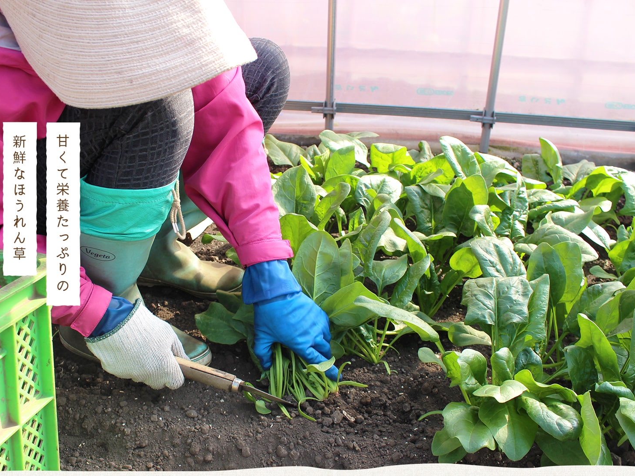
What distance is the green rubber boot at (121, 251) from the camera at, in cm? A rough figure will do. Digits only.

115

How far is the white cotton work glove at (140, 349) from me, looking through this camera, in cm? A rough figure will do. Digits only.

110

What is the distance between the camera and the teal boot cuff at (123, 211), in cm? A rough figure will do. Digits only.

112

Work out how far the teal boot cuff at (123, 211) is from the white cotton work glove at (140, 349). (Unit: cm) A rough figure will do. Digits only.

20

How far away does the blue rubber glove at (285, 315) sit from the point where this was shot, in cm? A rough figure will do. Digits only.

120

